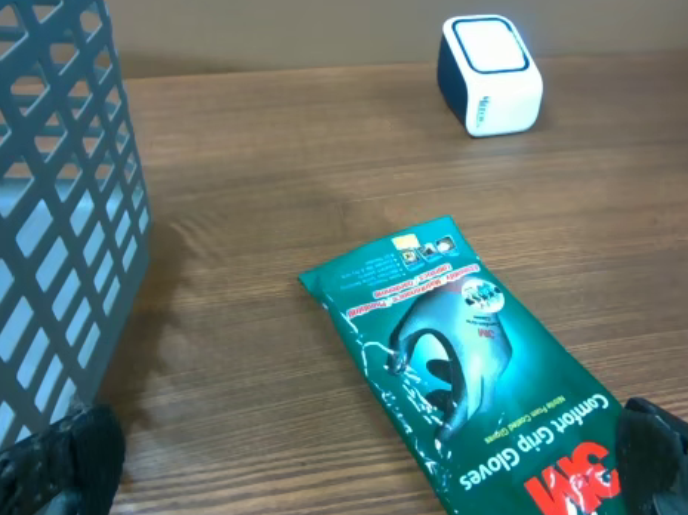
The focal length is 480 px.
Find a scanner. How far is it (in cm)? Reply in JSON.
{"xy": [493, 74], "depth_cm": 49.7}
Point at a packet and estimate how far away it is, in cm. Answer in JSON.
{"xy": [465, 361], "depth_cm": 30.8}
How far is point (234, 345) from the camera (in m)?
0.332
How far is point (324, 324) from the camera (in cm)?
34.7
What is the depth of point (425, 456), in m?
0.269
